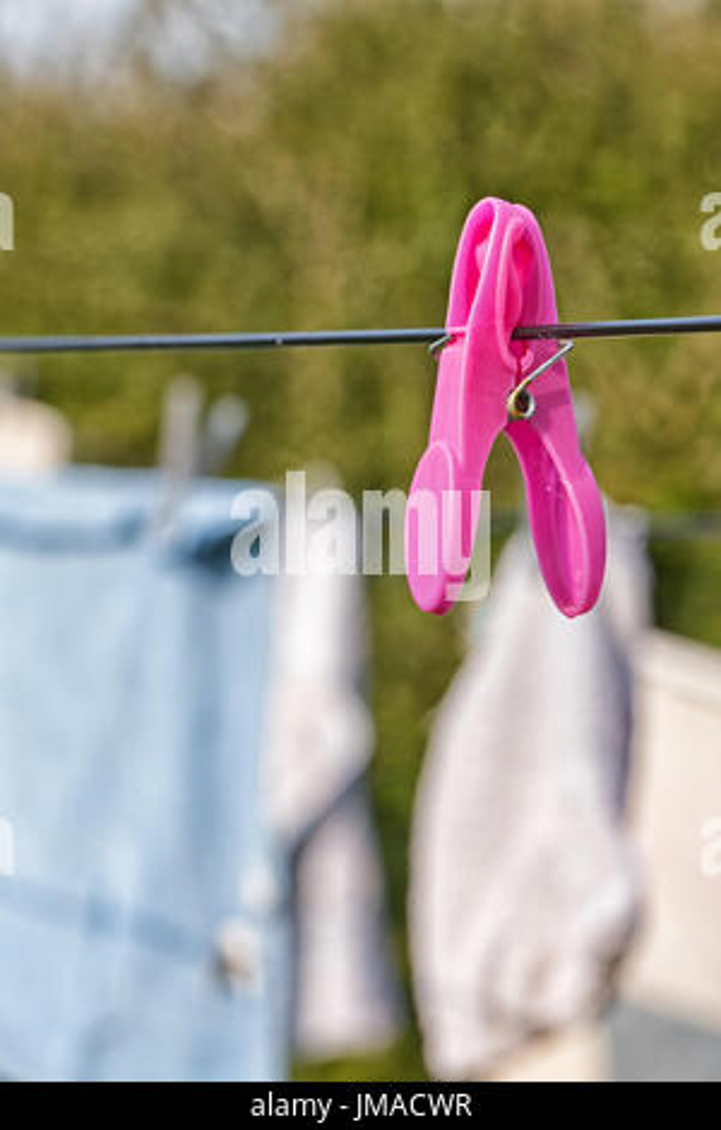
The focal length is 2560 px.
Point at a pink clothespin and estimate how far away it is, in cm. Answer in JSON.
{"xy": [508, 409], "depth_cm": 46.5}
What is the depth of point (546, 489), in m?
0.470
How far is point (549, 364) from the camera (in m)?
0.464
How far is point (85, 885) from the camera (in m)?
0.693
